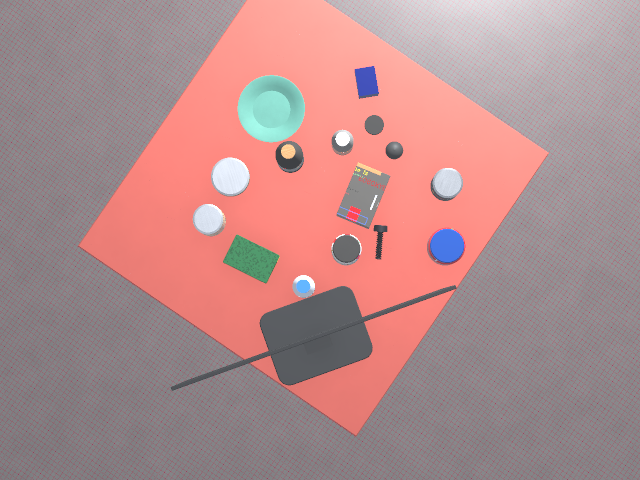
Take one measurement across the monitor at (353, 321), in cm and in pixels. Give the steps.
True size ~ 59.5 cm
Opposite edges: (171, 387), (455, 285)
Size in the image = sqrt((455 - 171)**2 + (387 - 285)**2) = 302 px
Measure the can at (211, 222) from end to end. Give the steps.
True size ~ 7.1 cm
Opposite edges: (197, 208), (220, 231)
Size in the image = sqrt((220 - 197)**2 + (231 - 208)**2) = 33 px
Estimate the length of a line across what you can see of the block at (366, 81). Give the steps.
True size ~ 6.4 cm
Opposite edges: (364, 67), (369, 96)
Size in the image = sqrt((369 - 364)**2 + (96 - 67)**2) = 29 px
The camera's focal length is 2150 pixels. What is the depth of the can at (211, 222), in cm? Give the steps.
Depth = focal length * true size / size in the image = 2150 * 7.1 / 33 = 462.6 cm
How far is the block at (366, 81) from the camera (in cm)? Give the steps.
Depth = focal length * true size / size in the image = 2150 * 6.4 / 29 = 474.5 cm
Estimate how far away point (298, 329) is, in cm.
476.0
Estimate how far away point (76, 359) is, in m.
5.58
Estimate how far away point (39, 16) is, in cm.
561.2
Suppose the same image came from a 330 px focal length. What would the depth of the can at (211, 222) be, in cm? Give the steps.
Depth = focal length * true size / size in the image = 330 * 7.1 / 33 = 71.0 cm
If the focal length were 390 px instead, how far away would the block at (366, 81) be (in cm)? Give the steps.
Depth = focal length * true size / size in the image = 390 * 6.4 / 29 = 86.1 cm
